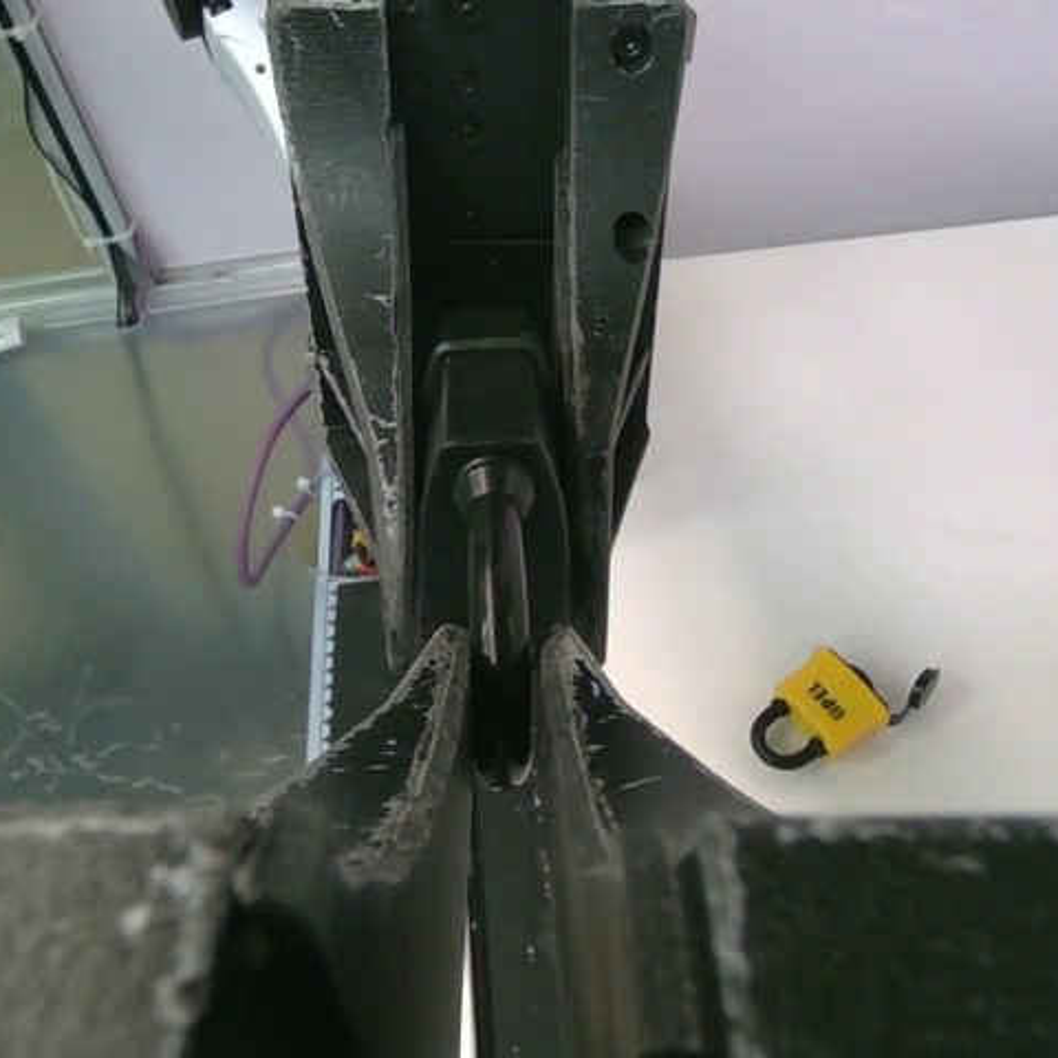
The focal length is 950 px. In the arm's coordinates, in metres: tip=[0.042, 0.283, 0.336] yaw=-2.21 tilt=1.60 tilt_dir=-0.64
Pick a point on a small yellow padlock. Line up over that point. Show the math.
Small yellow padlock: at (829, 704)
Spot straight below the gripper: below the picture
Gap right in the picture ≈ 0.125 m
Gap up in the picture ≈ 0.158 m
Picture right, in the arm's axes = (cos(yaw), sin(yaw)) = (cos(-2.21), sin(-2.21)) = (-0.597, -0.803)
Picture up, in the arm's axes = (-sin(yaw), cos(yaw)) = (0.803, -0.597)
Move = gap right * picture right + gap up * picture up = 0.125 * (-0.597, -0.803) + 0.158 * (0.803, -0.597) = (0.052, -0.195) m
Goal = tip + move = (0.042, 0.283) + (0.052, -0.195) = (0.094, 0.088) m
Distance to move = sqrt(0.052^2 + (-0.195)^2) = 0.202 m
Lined up already (within 0.02 m)? 0.202 >= 0.02, so no
